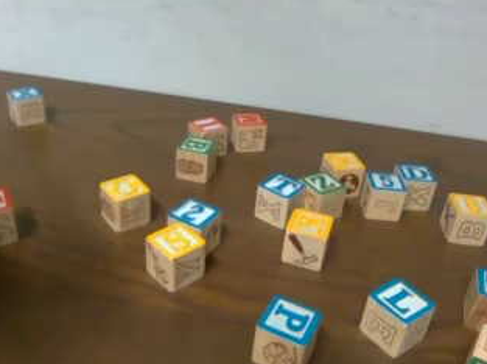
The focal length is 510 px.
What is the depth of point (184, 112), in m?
0.592
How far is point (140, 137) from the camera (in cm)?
52.9
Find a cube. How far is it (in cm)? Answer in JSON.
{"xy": [285, 335], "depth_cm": 27.9}
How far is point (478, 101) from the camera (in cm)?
57.5
